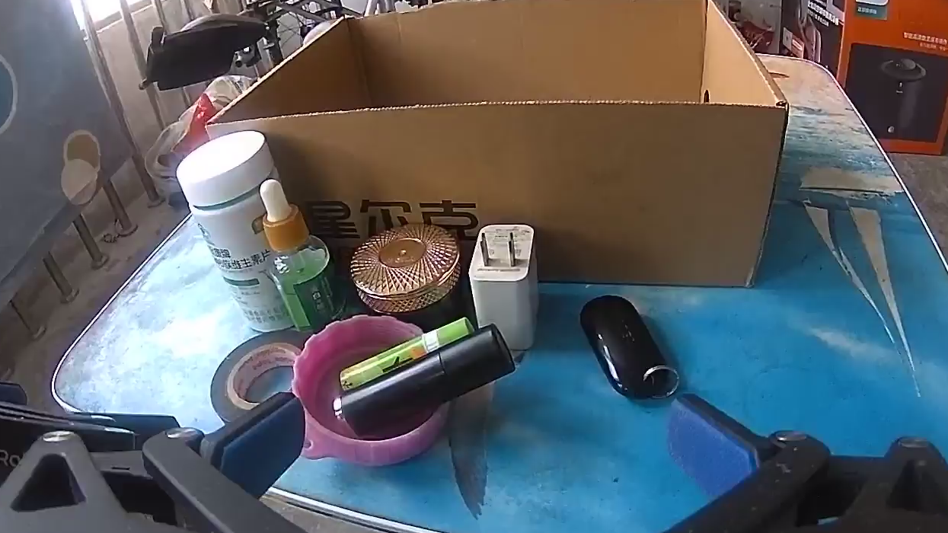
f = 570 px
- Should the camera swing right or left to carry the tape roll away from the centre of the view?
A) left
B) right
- B
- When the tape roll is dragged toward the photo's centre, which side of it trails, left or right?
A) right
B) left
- B
